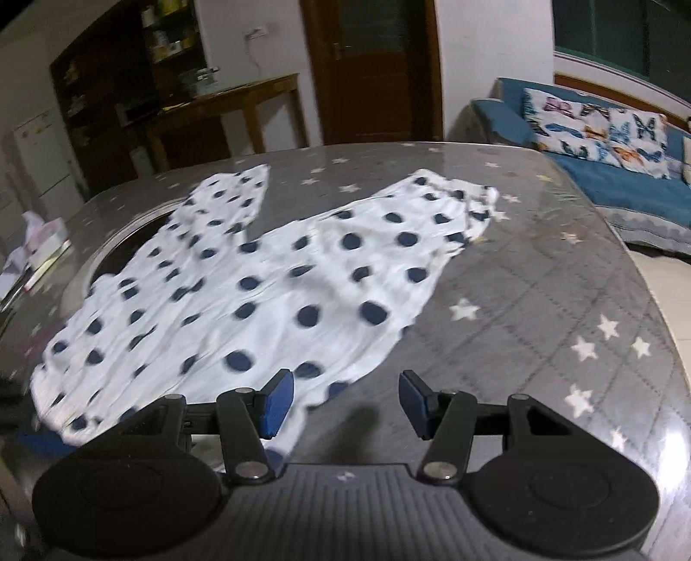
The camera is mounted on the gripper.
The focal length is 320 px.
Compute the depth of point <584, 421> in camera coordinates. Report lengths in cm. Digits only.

15

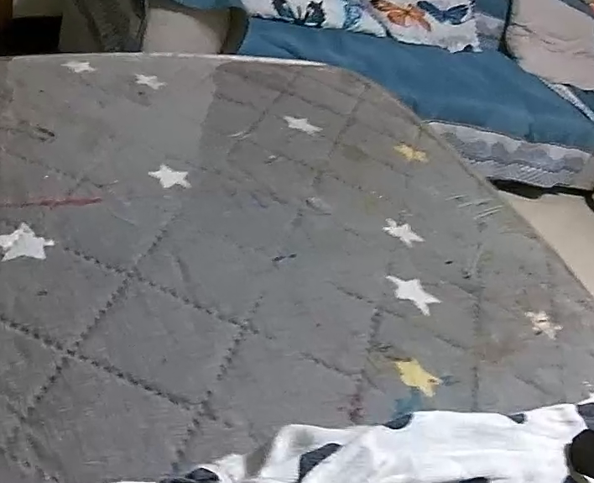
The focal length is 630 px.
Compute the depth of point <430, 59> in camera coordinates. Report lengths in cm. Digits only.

200

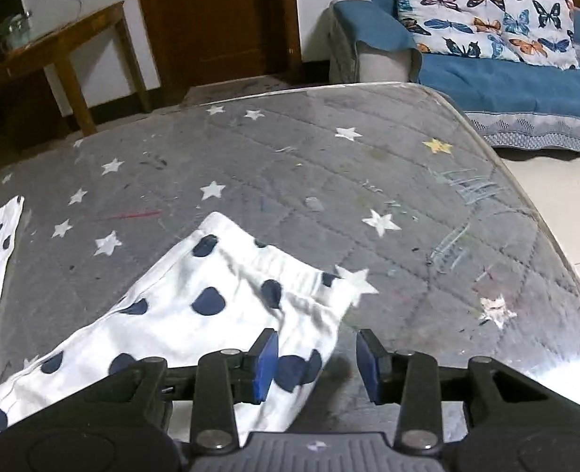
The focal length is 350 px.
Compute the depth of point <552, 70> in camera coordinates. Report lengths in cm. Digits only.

130

